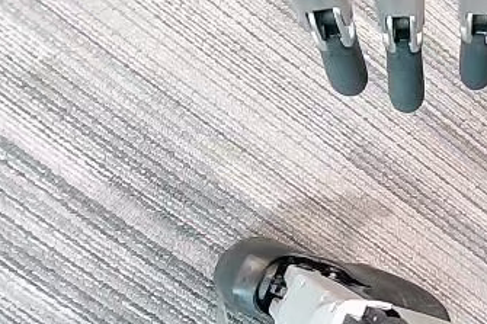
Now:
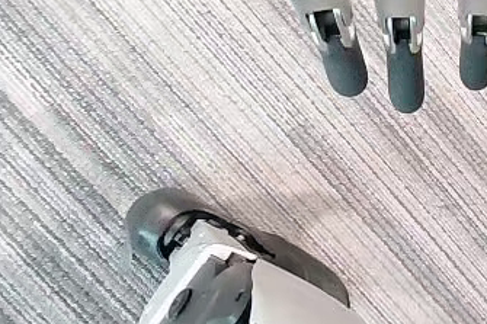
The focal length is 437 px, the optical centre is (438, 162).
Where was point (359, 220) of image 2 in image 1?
[438, 230]
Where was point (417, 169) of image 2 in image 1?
[484, 165]
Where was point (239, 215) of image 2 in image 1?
[320, 251]
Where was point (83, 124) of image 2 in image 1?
[147, 191]
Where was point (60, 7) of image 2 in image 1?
[95, 77]
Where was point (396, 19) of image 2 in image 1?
on the gripper
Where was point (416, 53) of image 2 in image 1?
on the gripper
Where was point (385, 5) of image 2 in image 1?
on the gripper
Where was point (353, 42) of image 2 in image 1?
on the gripper
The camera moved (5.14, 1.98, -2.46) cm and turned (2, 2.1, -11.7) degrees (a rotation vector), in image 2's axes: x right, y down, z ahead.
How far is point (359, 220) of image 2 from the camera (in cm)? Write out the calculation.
In image 1: (438, 230)
Lens distortion: small
Corrected for the turn = (438, 230) rotated by (-2, -2.1, 11.7) degrees = (407, 243)
Parallax in x = 407 - 359 = 48 px
Pixels from centre = 407 - 438 = -31 px
Depth = (focal length · move right - pixels from centre · move ahead) / parallax = (437 · 5.14 - (-31) · (-2.46)) / 48 = (2246.18 - 76.26) / 48 = 2169.92 / 48 = 45.2 cm
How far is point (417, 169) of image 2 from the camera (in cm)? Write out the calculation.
In image 1: (484, 165)
Lens distortion: small
Corrected for the turn = (484, 165) rotated by (-2, -2.1, 11.7) degrees = (465, 188)
Parallax in x = 465 - 417 = 48 px
Pixels from centre = 465 - 438 = 27 px
Depth = (focal length · move right - pixels from centre · move ahead) / parallax = (437 · 5.14 - 27 · (-2.46)) / 48 = (2246.18 - (-66.42)) / 48 = 2312.6 / 48 = 48.2 cm
